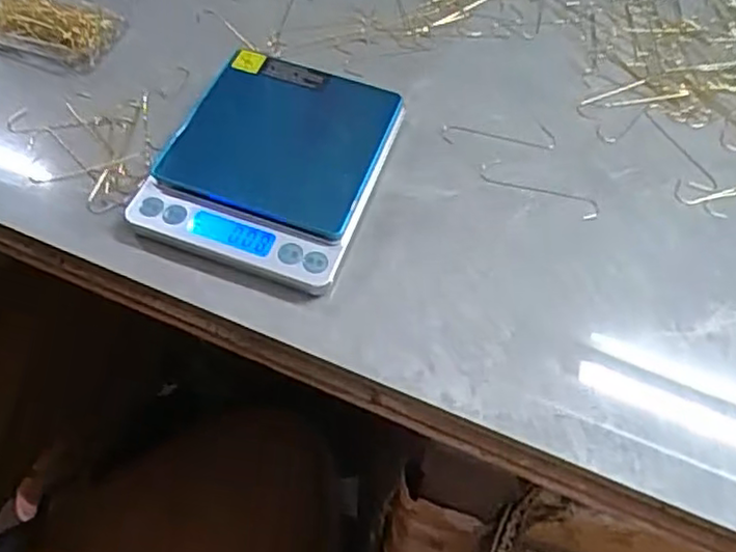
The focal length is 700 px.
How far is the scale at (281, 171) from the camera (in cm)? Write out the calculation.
Opposite edges: (174, 132), (367, 204)
Actual span ≈ 10.7 cm
Span in the image = √((367 − 174)² + (204 − 132)²) = 206 px
Depth = focal length × actual span ÷ span in the image = 700 × 10.7 ÷ 206 = 36.4 cm
